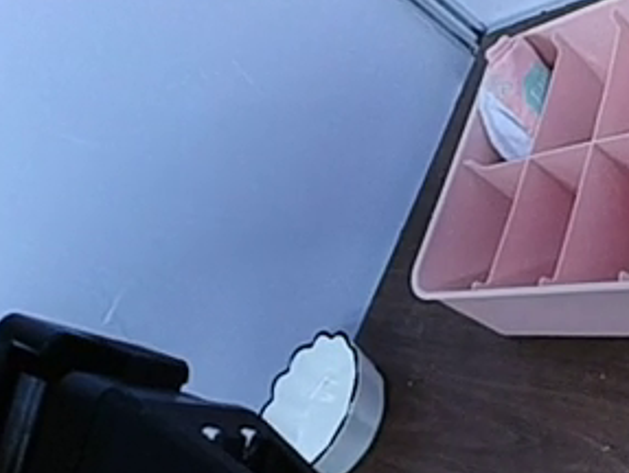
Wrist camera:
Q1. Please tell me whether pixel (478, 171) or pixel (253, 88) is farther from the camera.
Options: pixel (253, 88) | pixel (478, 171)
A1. pixel (253, 88)

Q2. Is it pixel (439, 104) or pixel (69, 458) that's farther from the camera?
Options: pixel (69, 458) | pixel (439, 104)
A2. pixel (439, 104)

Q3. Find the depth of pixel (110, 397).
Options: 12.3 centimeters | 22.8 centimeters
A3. 12.3 centimeters

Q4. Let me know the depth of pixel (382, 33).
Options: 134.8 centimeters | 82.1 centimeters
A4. 82.1 centimeters

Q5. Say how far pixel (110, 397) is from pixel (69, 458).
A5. 1.3 centimeters

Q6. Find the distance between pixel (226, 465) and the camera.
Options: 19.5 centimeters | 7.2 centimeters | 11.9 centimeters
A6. 11.9 centimeters

